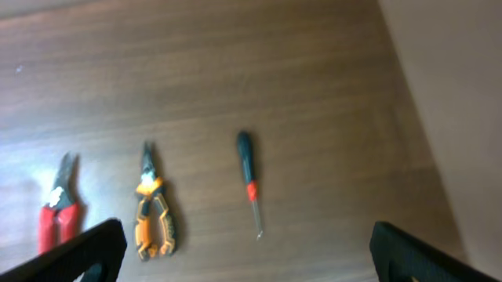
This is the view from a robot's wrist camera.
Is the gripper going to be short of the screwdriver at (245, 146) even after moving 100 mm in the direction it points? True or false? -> True
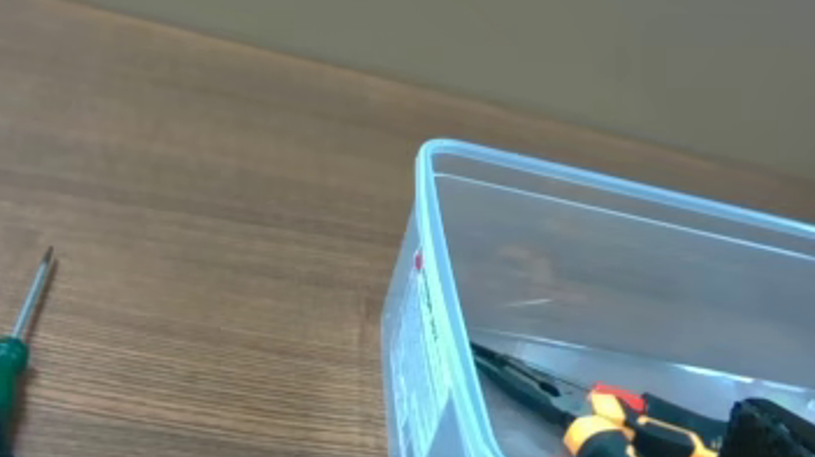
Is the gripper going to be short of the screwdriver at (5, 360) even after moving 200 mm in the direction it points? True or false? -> False
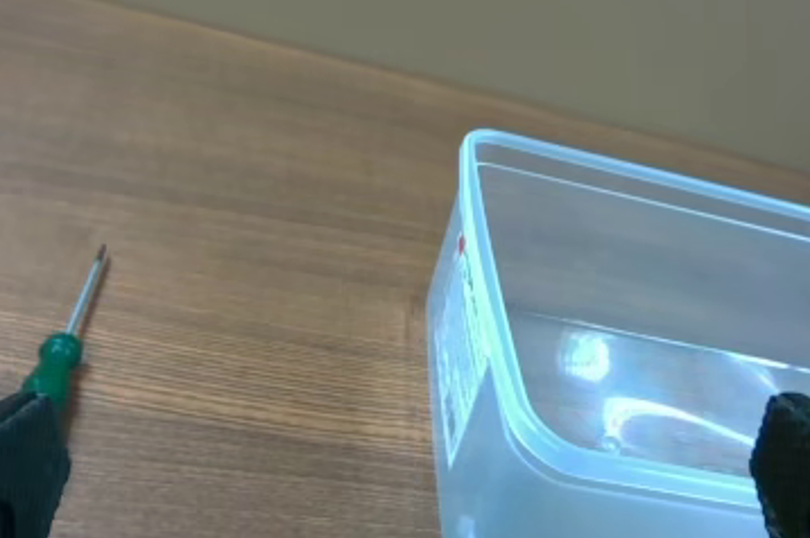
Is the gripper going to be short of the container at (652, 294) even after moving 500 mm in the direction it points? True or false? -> False
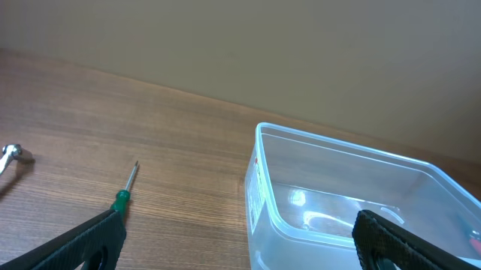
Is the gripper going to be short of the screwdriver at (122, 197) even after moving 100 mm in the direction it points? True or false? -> True
